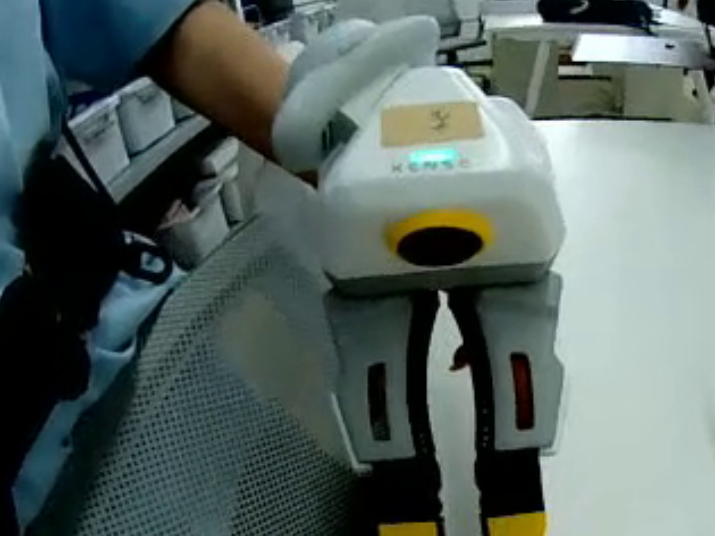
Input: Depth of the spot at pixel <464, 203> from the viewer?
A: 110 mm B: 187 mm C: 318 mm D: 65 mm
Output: A
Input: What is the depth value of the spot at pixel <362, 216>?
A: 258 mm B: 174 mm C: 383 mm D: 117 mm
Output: D
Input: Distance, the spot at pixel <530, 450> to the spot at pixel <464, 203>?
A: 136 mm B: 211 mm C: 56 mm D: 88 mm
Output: D
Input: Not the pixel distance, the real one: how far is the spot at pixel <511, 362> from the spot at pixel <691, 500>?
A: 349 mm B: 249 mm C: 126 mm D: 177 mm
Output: D
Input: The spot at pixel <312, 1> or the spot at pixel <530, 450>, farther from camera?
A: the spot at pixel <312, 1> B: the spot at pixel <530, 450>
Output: A
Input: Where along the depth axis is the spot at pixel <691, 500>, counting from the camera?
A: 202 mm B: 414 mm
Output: A
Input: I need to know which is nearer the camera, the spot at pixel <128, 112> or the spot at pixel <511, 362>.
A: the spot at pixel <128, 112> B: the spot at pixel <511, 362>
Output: B
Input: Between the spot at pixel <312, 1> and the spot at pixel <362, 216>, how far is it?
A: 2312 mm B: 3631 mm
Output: B
